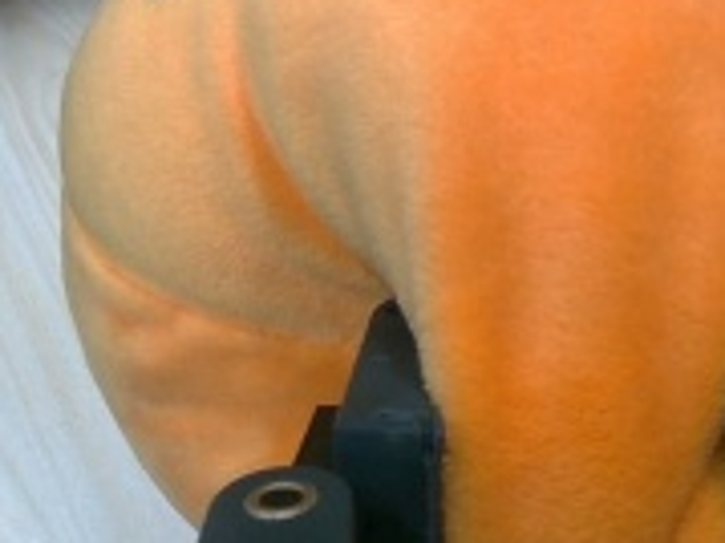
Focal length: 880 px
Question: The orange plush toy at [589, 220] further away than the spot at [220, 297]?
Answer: no

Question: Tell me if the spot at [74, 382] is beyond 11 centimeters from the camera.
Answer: yes

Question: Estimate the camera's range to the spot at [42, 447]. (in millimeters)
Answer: That's 217 millimeters.

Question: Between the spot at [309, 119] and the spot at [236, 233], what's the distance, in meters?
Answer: The distance is about 0.016 meters.

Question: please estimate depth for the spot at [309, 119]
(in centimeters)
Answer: Somewhere near 8.0 centimeters.

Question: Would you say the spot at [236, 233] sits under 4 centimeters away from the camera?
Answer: no

